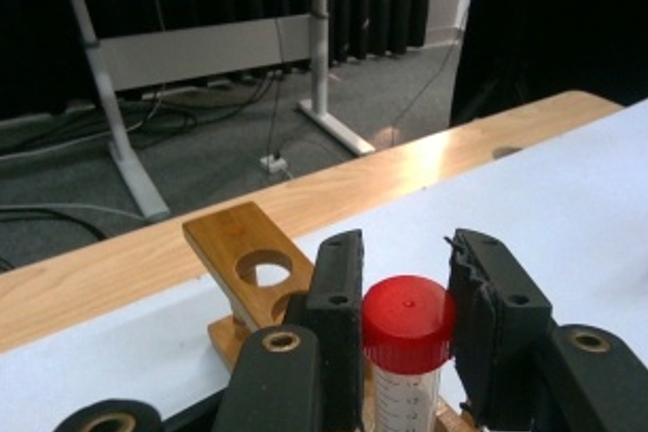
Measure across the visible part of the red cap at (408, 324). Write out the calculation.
Physical size ≈ 2.2 cm
Edge pixels: (408, 276), (408, 373)
Size in pixels = 373 - 276 = 97 px
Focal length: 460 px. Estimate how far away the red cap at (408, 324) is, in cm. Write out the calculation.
Distance = focal length · physical size / size in pixels = 460 · 2.2 / 97 = 10.4 cm
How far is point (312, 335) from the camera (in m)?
0.072
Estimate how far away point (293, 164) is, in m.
1.614
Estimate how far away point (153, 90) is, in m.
1.884
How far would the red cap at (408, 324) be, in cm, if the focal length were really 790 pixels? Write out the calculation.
Distance = focal length · physical size / size in pixels = 790 · 2.2 / 97 = 17.9 cm
